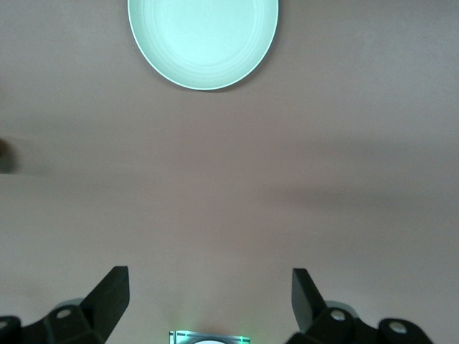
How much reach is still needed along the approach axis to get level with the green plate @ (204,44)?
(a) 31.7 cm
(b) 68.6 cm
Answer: a
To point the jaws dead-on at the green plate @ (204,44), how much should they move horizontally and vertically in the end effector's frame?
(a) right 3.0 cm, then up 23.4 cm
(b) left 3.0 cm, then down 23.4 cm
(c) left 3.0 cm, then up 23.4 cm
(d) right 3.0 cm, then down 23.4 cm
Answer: c
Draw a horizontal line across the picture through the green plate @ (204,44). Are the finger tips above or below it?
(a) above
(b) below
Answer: b
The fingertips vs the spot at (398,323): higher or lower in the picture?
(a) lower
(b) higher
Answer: b
